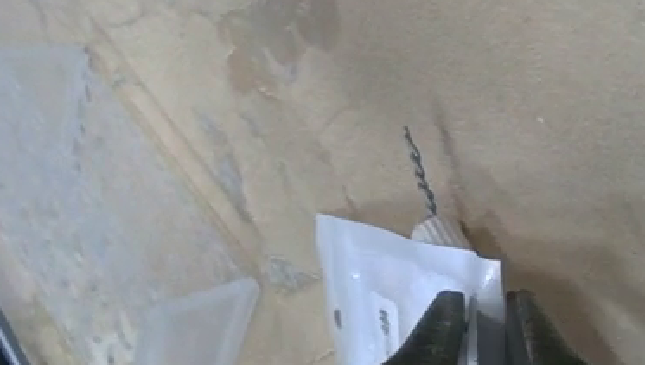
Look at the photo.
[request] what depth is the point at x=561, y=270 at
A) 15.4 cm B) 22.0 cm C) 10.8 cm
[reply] A) 15.4 cm
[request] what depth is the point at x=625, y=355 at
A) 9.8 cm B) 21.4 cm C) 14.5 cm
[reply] C) 14.5 cm
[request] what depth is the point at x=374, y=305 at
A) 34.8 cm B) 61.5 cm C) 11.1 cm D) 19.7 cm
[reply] D) 19.7 cm
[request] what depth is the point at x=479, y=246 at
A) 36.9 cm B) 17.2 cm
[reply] B) 17.2 cm
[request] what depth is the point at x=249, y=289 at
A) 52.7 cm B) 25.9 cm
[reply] B) 25.9 cm
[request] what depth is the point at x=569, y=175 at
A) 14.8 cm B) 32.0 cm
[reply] A) 14.8 cm
